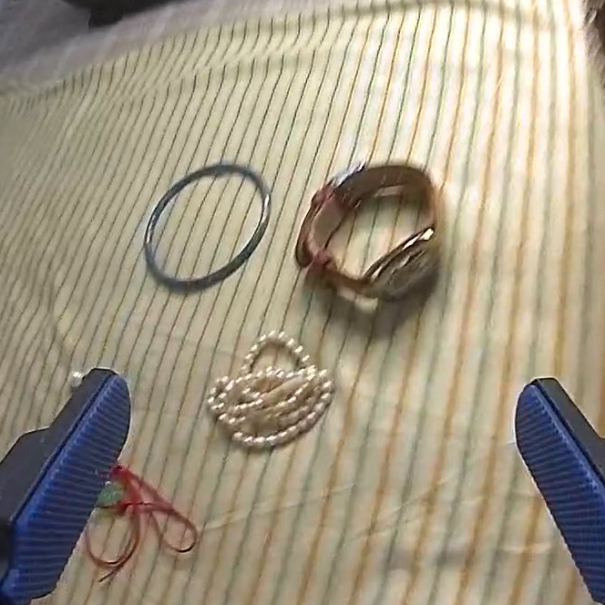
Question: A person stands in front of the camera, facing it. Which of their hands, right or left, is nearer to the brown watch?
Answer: left

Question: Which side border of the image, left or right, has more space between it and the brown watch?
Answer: left

